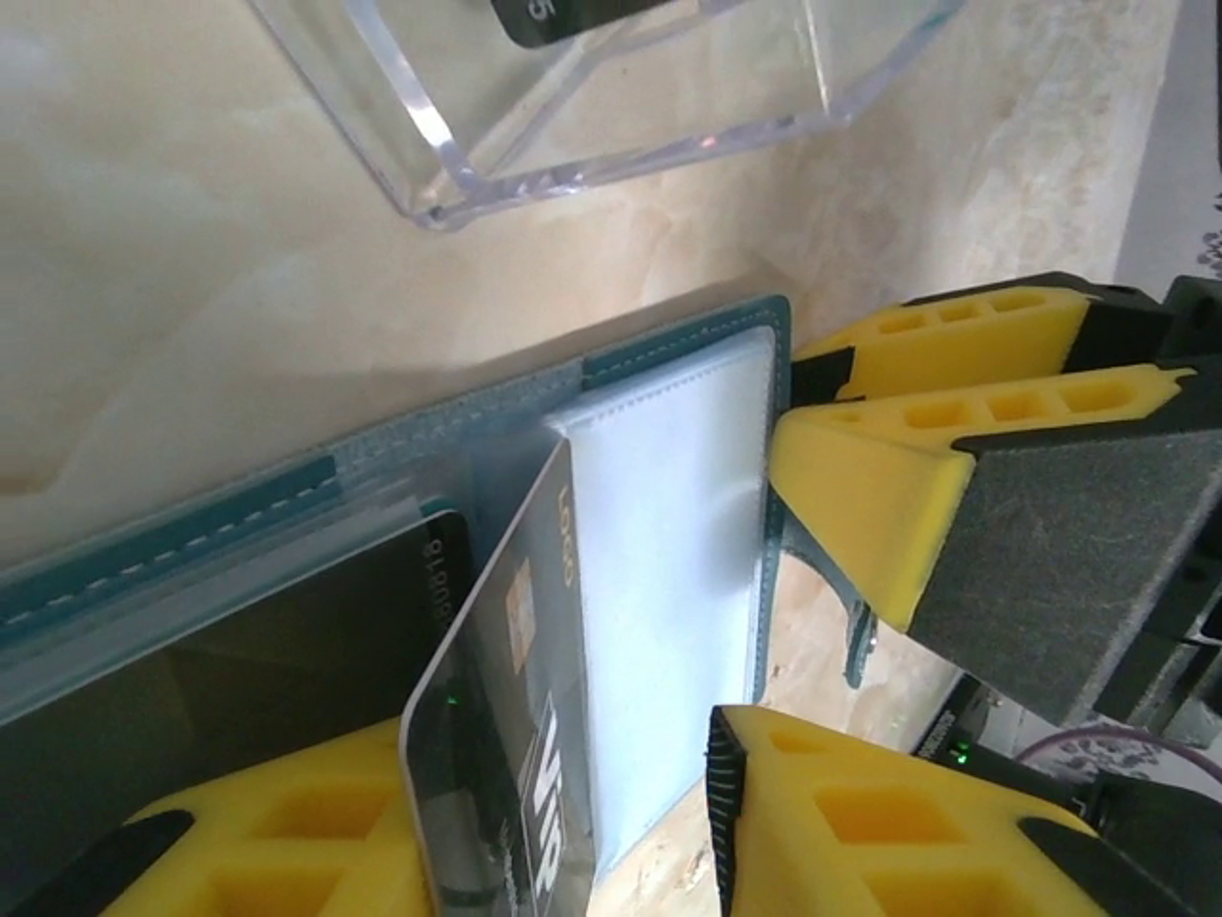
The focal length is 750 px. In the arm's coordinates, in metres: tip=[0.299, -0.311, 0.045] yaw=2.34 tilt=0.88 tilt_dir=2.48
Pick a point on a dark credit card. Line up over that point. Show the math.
Dark credit card: at (503, 765)
Where the gripper would land: (546, 705)
Error right in the image ≈ -0.014 m
Error up in the image ≈ 0.004 m
Image right, in the arm's axes = (cos(yaw), sin(yaw)) = (cos(2.34), sin(2.34)) = (-0.696, 0.718)
Image up, in the arm's axes = (-sin(yaw), cos(yaw)) = (-0.718, -0.696)
Move = error right × image right + error up × image up = -0.014 × (-0.696, 0.718) + 0.004 × (-0.718, -0.696) = (0.007, -0.013) m
New position = tip + move = (0.299, -0.311) + (0.007, -0.013) = (0.306, -0.324) m
Length of the move = √(0.007² + (-0.013)²) = 0.015 m
Already lined up (within 0.02 m)? 0.015 < 0.02, so yes
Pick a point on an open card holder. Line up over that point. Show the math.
Open card holder: at (678, 344)
Where the gripper would land: (546, 705)
Error right in the image ≈ 0.050 m
Error up in the image ≈ 0.040 m
Image right, in the arm's axes = (cos(yaw), sin(yaw)) = (cos(2.34), sin(2.34)) = (-0.696, 0.718)
Image up, in the arm's axes = (-sin(yaw), cos(yaw)) = (-0.718, -0.696)
Move = error right × image right + error up × image up = 0.050 × (-0.696, 0.718) + 0.040 × (-0.718, -0.696) = (-0.064, 0.008) m
New position = tip + move = (0.299, -0.311) + (-0.064, 0.008) = (0.235, -0.303) m
Length of the move = √((-0.064)² + 0.008²) = 0.064 m
Already lined up (within 0.02 m)? 0.064 ≥ 0.02, so no
